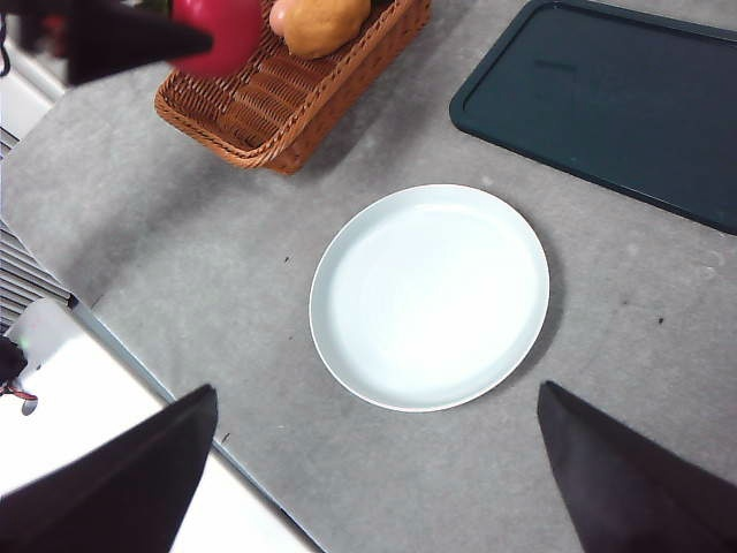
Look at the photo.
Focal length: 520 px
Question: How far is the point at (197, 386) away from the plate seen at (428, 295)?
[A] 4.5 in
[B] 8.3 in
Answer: [B]

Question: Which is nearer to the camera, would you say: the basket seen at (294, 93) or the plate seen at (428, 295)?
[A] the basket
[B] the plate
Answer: [B]

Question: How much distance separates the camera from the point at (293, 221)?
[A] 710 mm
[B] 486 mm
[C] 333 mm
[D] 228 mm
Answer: [B]

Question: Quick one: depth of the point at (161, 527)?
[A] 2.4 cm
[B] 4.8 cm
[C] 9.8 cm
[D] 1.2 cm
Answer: [C]

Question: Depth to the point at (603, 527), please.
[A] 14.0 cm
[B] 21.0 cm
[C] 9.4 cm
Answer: [C]

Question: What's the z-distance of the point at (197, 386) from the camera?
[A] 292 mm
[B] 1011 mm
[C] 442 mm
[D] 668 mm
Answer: [C]

